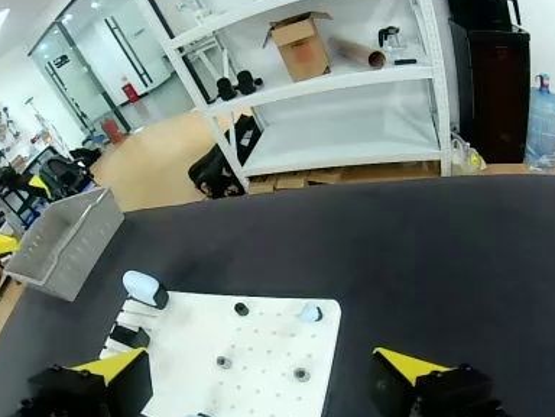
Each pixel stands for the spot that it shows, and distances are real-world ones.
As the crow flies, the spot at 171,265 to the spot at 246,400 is 0.24 metres.
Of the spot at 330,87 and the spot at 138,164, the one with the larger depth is the spot at 138,164.
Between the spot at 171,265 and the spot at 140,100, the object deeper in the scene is the spot at 140,100.
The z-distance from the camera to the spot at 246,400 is 0.23 metres.
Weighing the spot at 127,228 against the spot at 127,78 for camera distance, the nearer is the spot at 127,228.
